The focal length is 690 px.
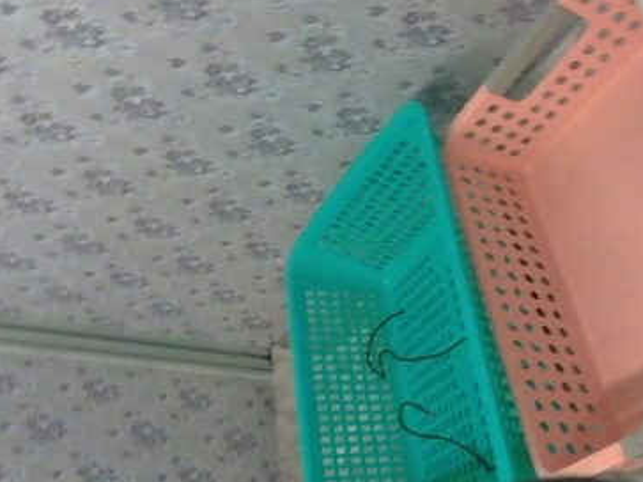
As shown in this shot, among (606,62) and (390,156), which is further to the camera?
(390,156)

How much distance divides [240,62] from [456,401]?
0.349 m

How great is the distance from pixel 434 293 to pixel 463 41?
0.232 meters

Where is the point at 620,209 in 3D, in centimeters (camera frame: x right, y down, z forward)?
(21.4, -2.2, 48.5)

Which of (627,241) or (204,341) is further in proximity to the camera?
(204,341)

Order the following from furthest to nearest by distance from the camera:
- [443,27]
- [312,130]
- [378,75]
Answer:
[312,130]
[378,75]
[443,27]

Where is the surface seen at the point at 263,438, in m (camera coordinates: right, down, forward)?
(-0.085, 0.290, 1.001)

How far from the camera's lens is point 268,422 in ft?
3.345

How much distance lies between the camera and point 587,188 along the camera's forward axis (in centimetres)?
51.7

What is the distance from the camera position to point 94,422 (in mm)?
906

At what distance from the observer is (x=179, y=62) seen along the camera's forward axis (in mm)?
605

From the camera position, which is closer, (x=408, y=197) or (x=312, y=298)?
(x=408, y=197)

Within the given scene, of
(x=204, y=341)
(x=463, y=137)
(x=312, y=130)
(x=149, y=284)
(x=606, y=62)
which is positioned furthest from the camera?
(x=204, y=341)

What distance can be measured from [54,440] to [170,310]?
0.712 feet

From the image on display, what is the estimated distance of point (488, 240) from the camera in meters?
0.510

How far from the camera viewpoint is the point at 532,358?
45.2 centimetres

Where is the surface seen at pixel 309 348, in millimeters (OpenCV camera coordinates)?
(-12, 107, 683)

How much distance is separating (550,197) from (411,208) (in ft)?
0.504

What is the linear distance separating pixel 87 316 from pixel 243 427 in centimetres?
26.8

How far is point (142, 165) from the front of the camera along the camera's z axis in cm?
70.5

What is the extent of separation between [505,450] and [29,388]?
2.278ft

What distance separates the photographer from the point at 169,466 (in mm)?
916

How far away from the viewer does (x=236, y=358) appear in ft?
3.398
